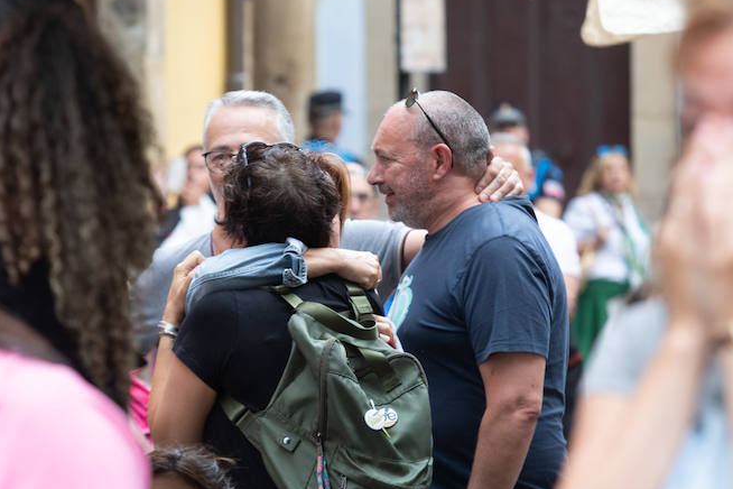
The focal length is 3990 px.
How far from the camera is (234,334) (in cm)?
840

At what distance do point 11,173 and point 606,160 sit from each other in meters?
20.6

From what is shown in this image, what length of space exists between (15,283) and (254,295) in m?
3.59

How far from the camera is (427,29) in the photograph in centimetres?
3450

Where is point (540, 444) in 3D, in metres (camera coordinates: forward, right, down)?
(10.08, 0.44, 0.50)

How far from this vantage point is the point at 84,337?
4.93 metres

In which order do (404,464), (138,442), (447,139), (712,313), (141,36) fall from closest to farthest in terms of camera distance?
1. (712,313)
2. (138,442)
3. (404,464)
4. (447,139)
5. (141,36)

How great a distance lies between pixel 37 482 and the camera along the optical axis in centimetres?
406

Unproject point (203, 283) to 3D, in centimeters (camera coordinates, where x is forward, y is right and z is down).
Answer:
(855, -35, 8)

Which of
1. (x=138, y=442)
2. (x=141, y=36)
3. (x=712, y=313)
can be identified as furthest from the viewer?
(x=141, y=36)

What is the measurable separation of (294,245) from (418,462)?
553 millimetres

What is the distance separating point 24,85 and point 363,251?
5252 mm

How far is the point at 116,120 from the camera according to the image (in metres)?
5.08

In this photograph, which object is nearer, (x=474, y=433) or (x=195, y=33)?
(x=474, y=433)

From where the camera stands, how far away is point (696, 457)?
12.2ft

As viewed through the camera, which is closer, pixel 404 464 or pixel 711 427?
pixel 711 427

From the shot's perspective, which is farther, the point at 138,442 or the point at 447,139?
the point at 447,139

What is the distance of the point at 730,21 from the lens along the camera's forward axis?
3734mm

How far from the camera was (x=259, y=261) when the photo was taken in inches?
337

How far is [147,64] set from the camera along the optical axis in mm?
30688

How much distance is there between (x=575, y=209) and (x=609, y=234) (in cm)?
43

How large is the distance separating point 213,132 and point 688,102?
22.8 ft

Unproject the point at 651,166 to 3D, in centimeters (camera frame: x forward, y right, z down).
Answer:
(3505, 250, -68)
